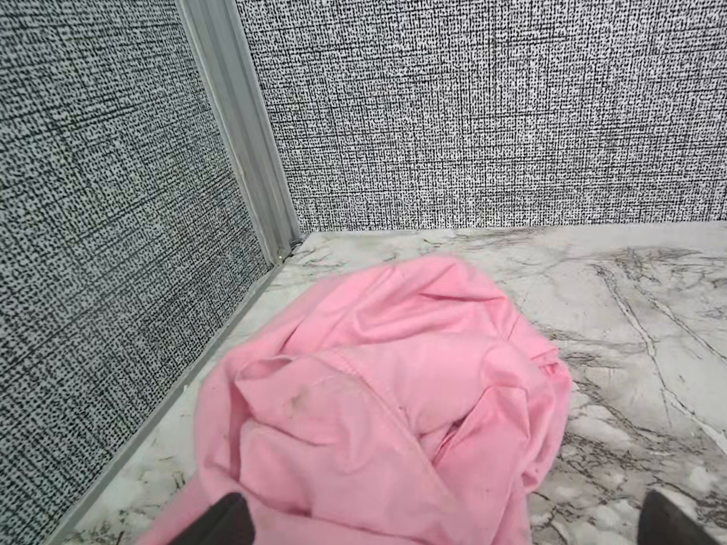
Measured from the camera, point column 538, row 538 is 183 mm away.
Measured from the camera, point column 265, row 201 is 537 mm away.
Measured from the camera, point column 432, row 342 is 218 mm away.
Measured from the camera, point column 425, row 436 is 210 mm away.
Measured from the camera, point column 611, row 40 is 370 mm away.
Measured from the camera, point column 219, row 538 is 86 mm away.
